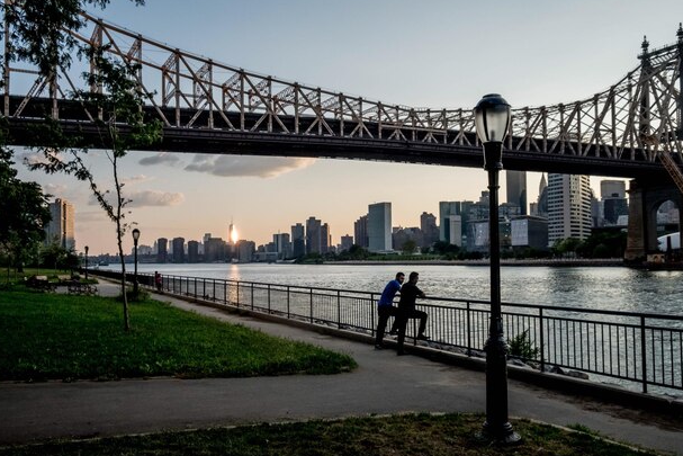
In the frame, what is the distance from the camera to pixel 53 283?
122 feet

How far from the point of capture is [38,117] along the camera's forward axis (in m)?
57.4

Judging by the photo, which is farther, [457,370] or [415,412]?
[457,370]

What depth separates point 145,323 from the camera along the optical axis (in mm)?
16625

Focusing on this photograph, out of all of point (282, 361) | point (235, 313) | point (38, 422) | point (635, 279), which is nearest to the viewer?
point (38, 422)

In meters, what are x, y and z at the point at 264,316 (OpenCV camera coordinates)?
(-2.49, 2.89, 20.86)

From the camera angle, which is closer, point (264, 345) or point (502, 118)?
point (502, 118)

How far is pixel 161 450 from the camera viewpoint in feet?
19.4

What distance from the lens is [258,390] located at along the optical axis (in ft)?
29.4

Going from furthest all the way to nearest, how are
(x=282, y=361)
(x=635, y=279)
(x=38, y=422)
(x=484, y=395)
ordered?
(x=635, y=279)
(x=282, y=361)
(x=484, y=395)
(x=38, y=422)

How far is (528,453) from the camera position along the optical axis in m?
6.10

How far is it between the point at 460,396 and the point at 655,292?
45625 millimetres

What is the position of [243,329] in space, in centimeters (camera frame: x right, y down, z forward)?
(-250, 259, 1640)

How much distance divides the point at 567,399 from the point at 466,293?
146 feet

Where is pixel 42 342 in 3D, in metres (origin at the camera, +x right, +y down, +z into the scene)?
(-5.83, 2.23, 12.49)

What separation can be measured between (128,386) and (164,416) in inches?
77.0

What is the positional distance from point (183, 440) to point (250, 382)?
11.0 ft

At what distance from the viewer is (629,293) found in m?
48.6

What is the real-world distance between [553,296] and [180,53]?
157ft

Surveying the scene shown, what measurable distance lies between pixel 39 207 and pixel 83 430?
1037 inches

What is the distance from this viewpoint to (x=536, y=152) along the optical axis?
78433 mm

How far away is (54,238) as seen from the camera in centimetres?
7453

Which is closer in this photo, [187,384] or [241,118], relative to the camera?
[187,384]
